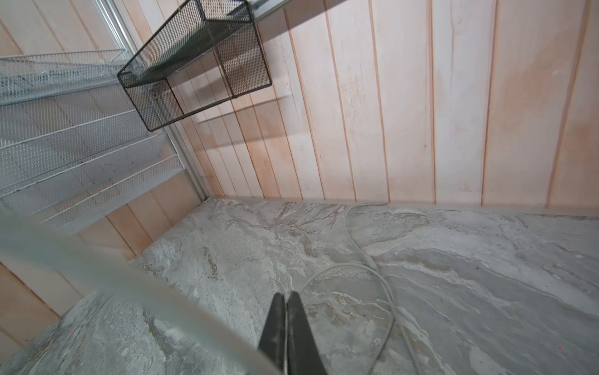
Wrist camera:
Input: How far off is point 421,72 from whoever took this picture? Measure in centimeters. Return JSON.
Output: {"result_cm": 32.1}
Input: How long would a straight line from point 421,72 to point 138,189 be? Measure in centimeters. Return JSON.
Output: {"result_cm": 63.7}
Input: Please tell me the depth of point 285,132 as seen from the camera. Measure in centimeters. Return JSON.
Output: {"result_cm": 49.9}
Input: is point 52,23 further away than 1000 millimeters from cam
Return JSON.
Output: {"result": false}
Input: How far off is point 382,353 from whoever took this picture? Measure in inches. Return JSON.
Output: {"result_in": 8.4}
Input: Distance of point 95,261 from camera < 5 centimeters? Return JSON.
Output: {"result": false}
